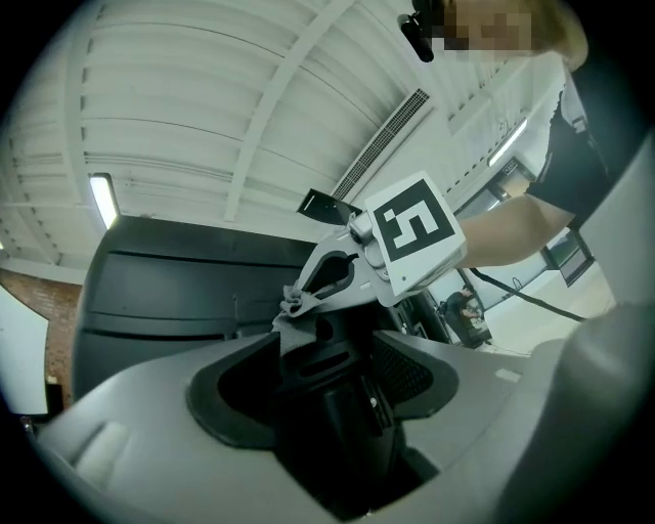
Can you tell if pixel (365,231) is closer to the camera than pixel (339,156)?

Yes

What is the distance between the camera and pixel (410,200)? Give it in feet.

Approximately 0.4 feet.

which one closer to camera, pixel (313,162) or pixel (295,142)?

It's pixel (295,142).

